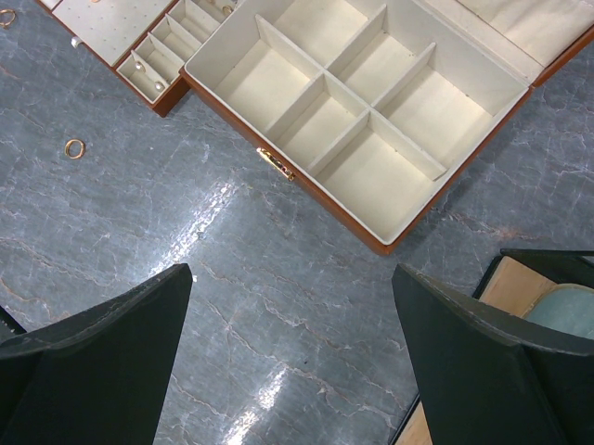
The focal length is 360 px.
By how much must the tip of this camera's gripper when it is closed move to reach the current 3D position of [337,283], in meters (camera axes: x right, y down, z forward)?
(0.040, 0.034, 0.185)

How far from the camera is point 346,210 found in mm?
279

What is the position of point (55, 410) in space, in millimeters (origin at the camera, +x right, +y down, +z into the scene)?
(-45, 35, 67)

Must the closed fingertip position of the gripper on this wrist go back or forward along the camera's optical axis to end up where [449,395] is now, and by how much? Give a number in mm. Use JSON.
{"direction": "back", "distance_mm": 51}

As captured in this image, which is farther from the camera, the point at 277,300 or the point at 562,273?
the point at 277,300

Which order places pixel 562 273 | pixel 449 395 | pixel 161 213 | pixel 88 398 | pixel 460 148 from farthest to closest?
1. pixel 161 213
2. pixel 460 148
3. pixel 562 273
4. pixel 449 395
5. pixel 88 398

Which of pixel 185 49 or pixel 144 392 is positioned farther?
pixel 185 49

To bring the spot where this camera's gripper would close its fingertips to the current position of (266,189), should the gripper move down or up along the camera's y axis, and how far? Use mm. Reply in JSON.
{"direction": "up", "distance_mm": 53}

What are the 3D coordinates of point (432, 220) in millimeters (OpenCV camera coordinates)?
(125, -3, 331)

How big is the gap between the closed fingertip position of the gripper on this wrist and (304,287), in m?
0.191

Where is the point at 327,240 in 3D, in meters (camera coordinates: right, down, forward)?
(0.029, 0.016, 0.338)

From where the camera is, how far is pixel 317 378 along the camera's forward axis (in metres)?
0.328

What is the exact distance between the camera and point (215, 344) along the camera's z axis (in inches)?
13.32

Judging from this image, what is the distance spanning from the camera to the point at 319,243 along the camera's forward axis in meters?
0.338

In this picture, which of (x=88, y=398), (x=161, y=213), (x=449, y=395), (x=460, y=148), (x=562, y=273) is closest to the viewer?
(x=88, y=398)

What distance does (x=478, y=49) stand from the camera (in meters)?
0.283

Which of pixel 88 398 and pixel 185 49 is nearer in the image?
pixel 88 398

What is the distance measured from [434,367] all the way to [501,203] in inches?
10.65

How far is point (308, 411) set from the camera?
0.326 metres

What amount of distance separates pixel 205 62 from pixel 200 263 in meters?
0.182

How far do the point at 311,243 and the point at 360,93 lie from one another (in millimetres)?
149

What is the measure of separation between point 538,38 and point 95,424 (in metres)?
0.343

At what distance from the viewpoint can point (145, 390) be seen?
0.106m

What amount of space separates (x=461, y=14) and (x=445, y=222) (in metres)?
0.171

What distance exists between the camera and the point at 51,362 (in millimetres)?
66

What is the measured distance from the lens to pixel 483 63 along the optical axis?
289mm

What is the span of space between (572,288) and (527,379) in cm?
27.2
